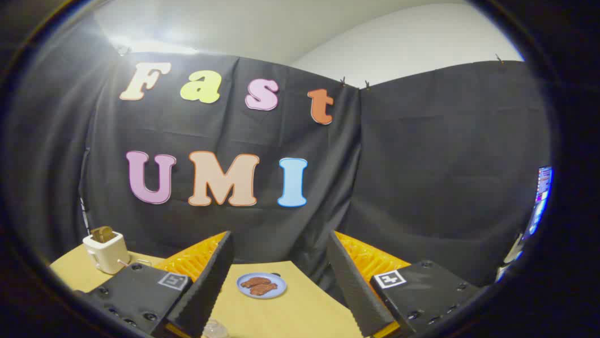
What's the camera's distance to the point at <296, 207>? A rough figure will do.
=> About 96 centimeters
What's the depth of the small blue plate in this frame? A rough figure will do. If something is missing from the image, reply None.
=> About 58 centimeters
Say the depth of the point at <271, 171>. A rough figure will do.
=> About 93 centimeters
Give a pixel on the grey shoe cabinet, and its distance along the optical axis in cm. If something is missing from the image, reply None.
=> None
